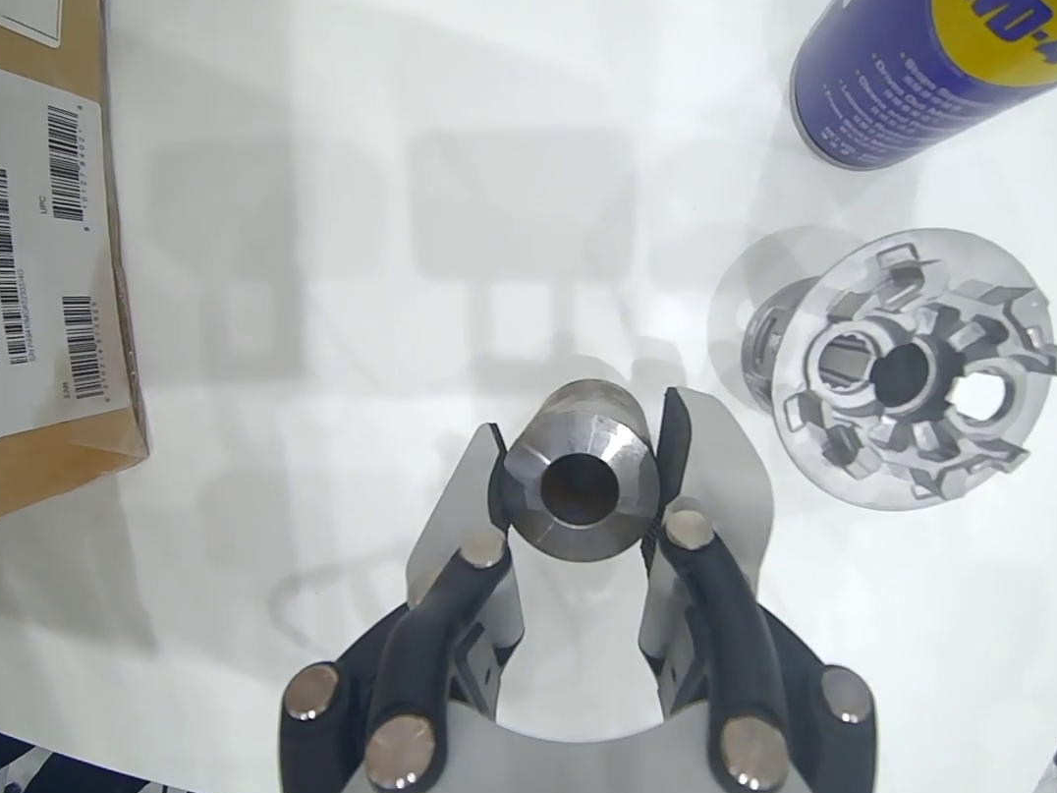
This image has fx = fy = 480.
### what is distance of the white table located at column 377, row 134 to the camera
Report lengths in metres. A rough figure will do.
0.14 metres

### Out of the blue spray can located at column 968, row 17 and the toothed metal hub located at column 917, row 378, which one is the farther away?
the toothed metal hub

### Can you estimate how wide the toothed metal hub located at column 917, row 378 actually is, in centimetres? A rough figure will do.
6 centimetres

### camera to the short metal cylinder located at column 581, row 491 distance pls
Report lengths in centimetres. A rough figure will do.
10 centimetres

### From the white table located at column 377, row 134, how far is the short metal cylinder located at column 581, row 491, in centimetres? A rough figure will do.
12 centimetres

